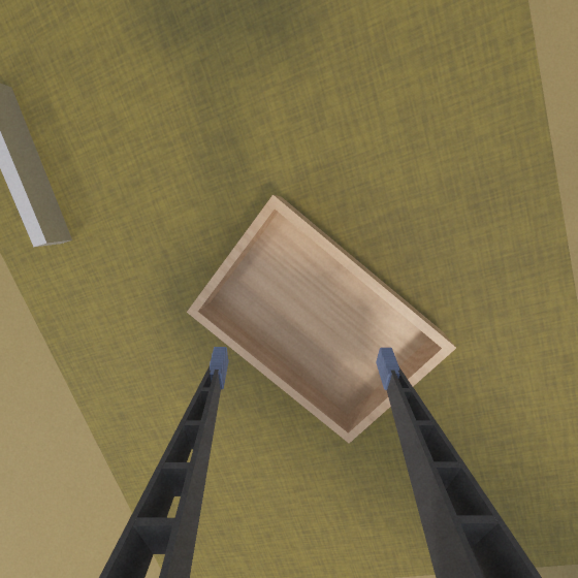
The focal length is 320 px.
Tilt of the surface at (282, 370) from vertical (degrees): 1
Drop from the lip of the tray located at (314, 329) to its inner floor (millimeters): 17
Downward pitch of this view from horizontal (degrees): 73
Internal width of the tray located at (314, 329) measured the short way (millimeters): 69
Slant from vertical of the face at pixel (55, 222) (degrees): 0
